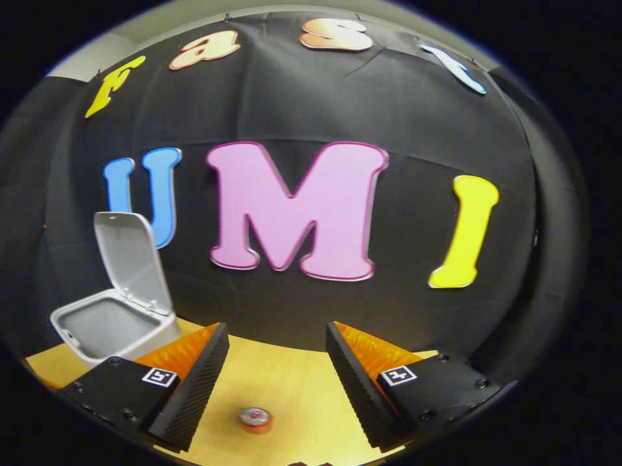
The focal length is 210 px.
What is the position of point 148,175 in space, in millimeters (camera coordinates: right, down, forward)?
(-412, -178, 394)

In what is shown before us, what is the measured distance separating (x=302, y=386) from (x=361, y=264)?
0.38 meters

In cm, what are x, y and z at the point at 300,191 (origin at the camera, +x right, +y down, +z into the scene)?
(-1.8, -9.1, 39.1)

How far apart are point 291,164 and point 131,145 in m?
0.49

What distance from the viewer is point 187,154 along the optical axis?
38.3cm

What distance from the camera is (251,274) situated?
1.490 feet

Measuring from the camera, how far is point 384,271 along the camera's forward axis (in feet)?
1.40

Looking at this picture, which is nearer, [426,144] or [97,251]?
[426,144]

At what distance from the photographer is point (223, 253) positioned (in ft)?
1.45

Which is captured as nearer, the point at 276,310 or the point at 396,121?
the point at 396,121

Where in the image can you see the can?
(255, 419)

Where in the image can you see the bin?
[79,330]

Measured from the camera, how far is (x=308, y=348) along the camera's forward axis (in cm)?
52.3

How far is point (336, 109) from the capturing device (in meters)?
0.35

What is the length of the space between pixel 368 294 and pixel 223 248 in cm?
35.5

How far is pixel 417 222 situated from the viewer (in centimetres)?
39.7

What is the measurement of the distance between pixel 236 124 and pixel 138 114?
1.228 feet

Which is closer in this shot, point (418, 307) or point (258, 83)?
point (258, 83)

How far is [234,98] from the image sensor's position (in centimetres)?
35.1
